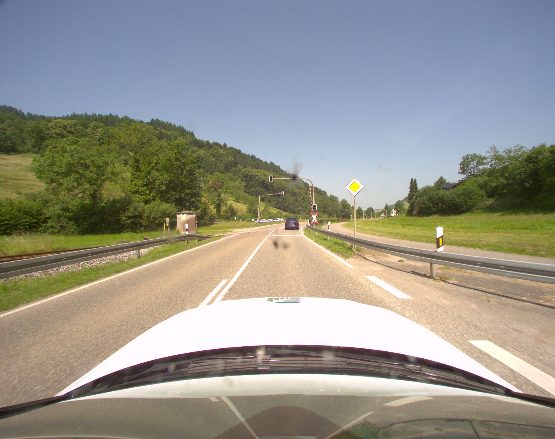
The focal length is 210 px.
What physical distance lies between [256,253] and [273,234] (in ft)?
33.5

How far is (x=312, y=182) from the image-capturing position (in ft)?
73.9

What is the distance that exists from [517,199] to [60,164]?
88.6m

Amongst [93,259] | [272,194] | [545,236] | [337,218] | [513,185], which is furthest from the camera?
[513,185]

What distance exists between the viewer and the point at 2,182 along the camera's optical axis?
7696cm

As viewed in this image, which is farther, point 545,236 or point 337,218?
point 337,218

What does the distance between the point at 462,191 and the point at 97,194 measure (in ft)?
289

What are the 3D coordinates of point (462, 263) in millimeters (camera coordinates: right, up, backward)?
(3844, -947, -4402)

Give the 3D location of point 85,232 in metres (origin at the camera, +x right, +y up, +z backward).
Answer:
(-25.79, -1.85, -27.34)

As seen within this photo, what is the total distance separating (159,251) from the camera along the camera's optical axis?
376 inches

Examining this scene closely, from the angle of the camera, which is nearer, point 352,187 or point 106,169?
point 352,187

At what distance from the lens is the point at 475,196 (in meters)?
60.4

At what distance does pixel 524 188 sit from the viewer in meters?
47.3

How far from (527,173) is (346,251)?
6546cm

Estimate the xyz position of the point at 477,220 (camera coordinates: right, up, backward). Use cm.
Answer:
(1495, -20, -1585)

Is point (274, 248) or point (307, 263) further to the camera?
point (274, 248)

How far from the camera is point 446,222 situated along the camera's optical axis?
1778cm

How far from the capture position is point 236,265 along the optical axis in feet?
22.1

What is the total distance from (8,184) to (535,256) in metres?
130

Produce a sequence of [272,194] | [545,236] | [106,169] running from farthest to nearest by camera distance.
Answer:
1. [272,194]
2. [106,169]
3. [545,236]

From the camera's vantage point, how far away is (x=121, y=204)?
29.4 m

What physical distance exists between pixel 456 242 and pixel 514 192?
236 ft

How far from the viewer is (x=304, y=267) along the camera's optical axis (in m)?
6.45
